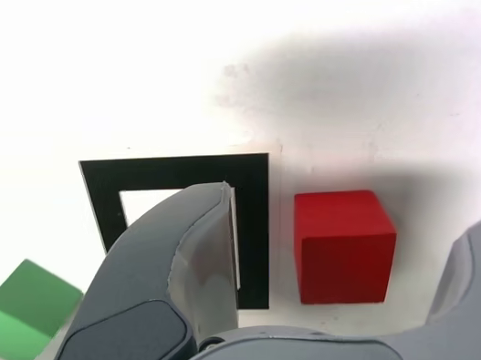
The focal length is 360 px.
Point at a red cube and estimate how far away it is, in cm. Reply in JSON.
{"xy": [344, 230], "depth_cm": 15.2}
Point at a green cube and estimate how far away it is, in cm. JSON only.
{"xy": [34, 303], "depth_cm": 20.4}
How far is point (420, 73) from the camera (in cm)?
15.1
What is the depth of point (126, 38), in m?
0.152
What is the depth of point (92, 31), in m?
0.151
